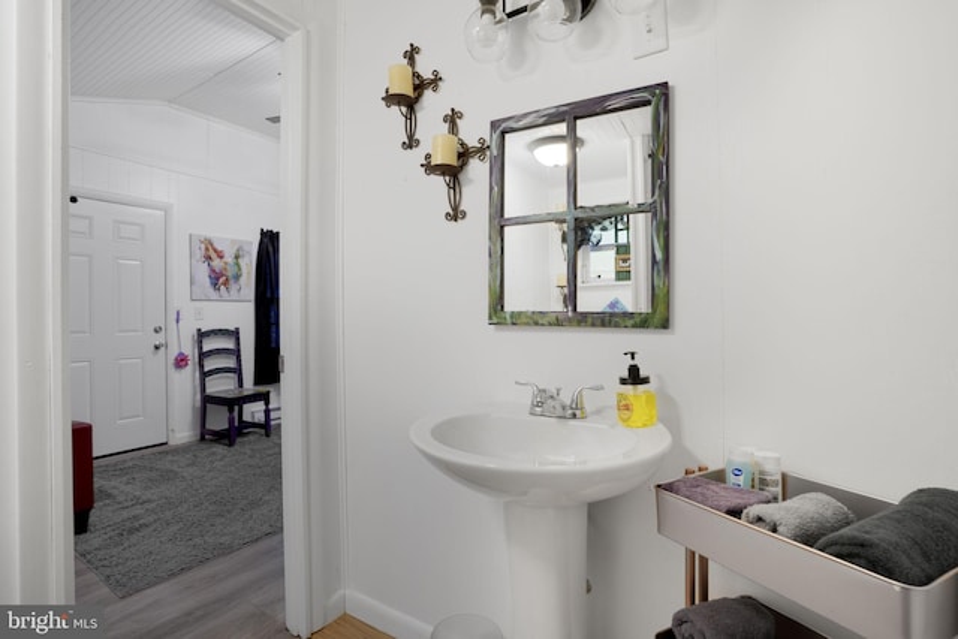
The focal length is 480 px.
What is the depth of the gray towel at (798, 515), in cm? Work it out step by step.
Edges: (741, 517), (855, 518)
Actual size ≈ 18.8 cm
Size in pixels = √((855 - 741)² + (518 - 517)²) = 114 px
Depth = focal length × actual size / size in pixels = 480 × 18.8 / 114 = 79.2 cm
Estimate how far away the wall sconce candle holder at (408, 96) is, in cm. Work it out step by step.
Edges: (413, 43), (405, 149)
Actual size ≈ 36.0 cm
Size in pixels = √((413 - 405)² + (149 - 43)²) = 106 px
Depth = focal length × actual size / size in pixels = 480 × 36.0 / 106 = 163.0 cm
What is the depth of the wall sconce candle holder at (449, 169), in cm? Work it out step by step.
Edges: (451, 108), (457, 221)
Actual size ≈ 36.2 cm
Size in pixels = √((457 - 451)² + (221 - 108)²) = 113 px
Depth = focal length × actual size / size in pixels = 480 × 36.2 / 113 = 153.8 cm
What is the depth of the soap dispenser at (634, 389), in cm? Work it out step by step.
Edges: (632, 351), (638, 428)
Actual size ≈ 18.4 cm
Size in pixels = √((638 - 632)² + (428 - 351)²) = 77 px
Depth = focal length × actual size / size in pixels = 480 × 18.4 / 77 = 114.7 cm
